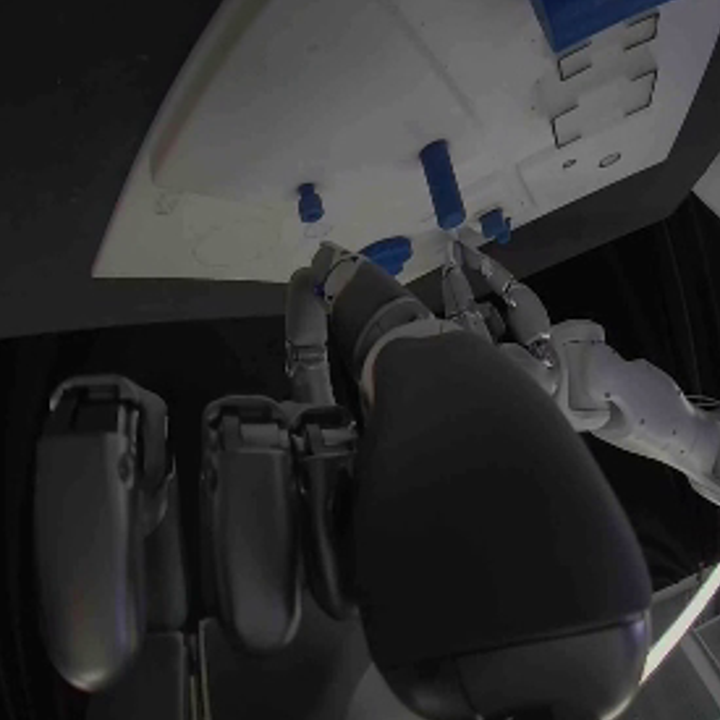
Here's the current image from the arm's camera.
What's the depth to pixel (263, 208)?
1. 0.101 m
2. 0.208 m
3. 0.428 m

2

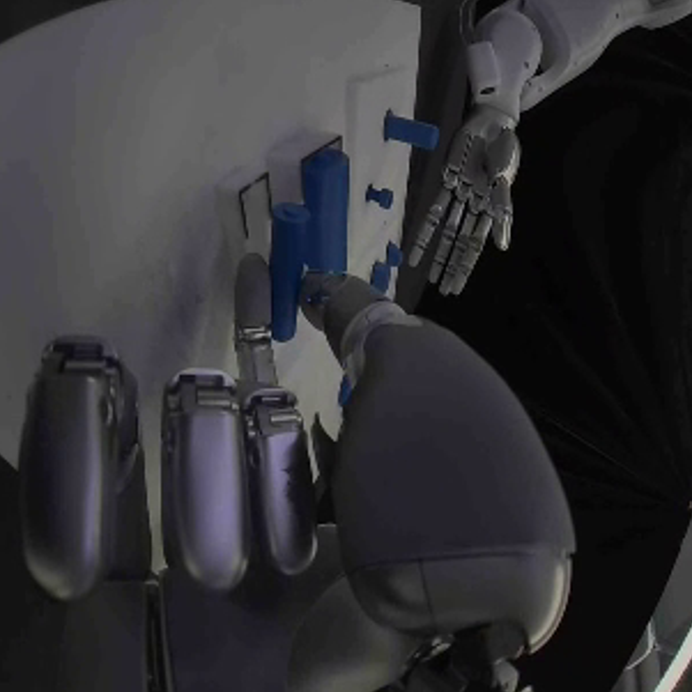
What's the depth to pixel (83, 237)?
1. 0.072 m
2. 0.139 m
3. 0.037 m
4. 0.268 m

1

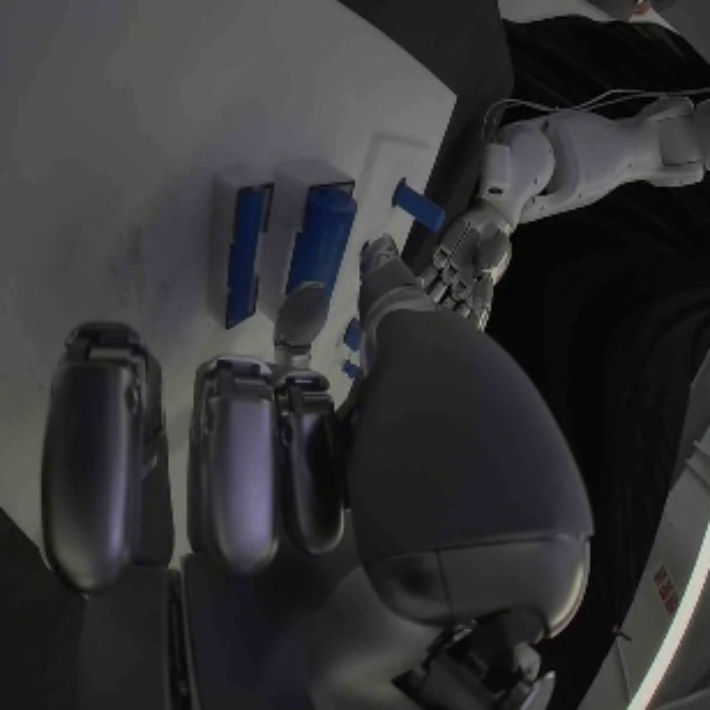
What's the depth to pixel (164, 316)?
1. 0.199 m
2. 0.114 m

2

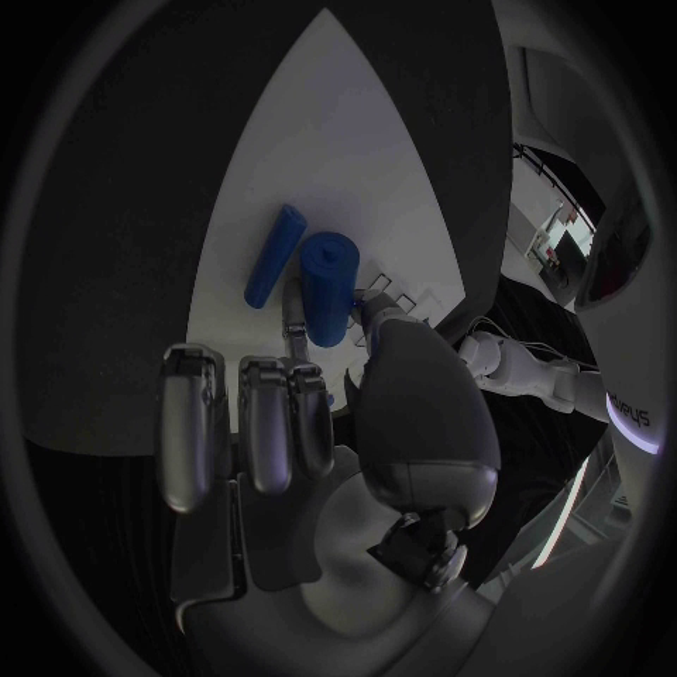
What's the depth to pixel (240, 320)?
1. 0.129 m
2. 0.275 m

1

